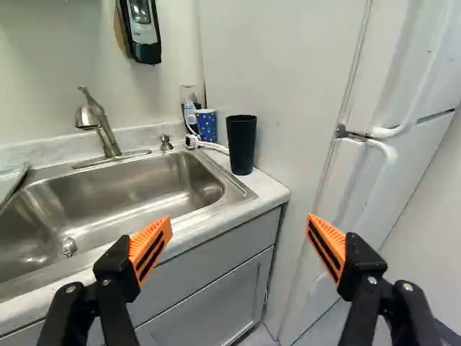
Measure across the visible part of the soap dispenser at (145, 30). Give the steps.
True size ≈ 11.0 cm
Endpoints: (124, 34), (158, 28)
Size in the image = √((158 - 124)² + (34 - 28)²) = 35 px
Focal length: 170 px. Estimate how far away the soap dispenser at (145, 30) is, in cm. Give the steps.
Distance = focal length × true size / size in the image = 170 × 11.0 / 35 = 53.4 cm
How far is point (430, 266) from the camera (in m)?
0.785
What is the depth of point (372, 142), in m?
0.287
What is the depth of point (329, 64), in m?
0.300
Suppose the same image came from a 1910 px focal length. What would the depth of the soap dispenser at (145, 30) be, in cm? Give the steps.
Distance = focal length × true size / size in the image = 1910 × 11.0 / 35 = 600.3 cm
